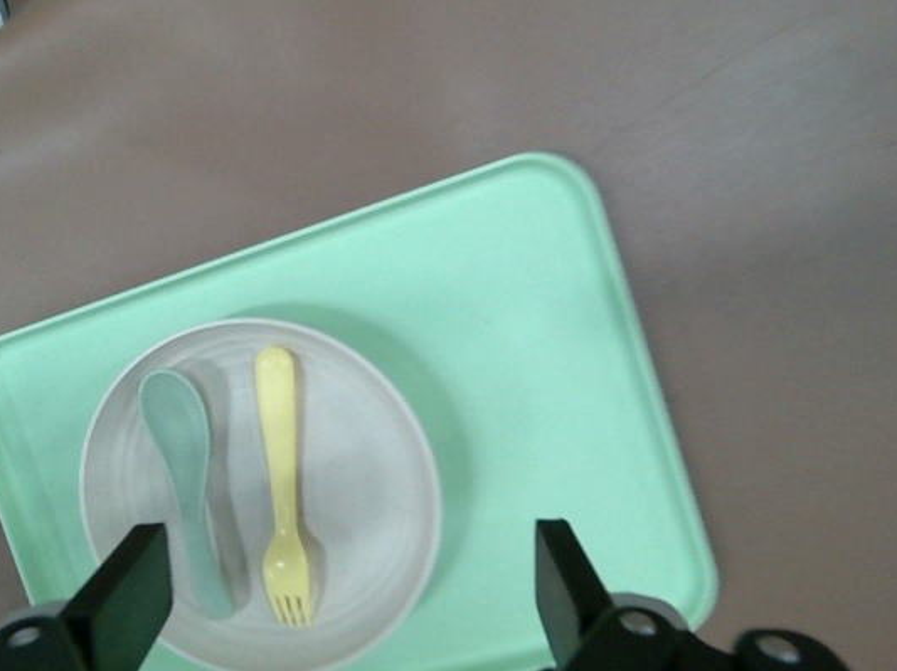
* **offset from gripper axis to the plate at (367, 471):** Left: 0.003m / down: 0.058m.
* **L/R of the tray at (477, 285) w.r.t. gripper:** Right.
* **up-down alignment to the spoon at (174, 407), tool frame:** Down: 0.021m.
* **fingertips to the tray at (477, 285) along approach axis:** 0.185m.
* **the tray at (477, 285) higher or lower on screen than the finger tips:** Higher.
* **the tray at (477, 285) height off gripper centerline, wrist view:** Up: 0.045m.
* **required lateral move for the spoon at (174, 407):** Left.
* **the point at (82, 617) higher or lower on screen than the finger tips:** Lower.
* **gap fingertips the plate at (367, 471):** 0.196m.
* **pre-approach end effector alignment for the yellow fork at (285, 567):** Left: 0.048m / down: 0.109m.
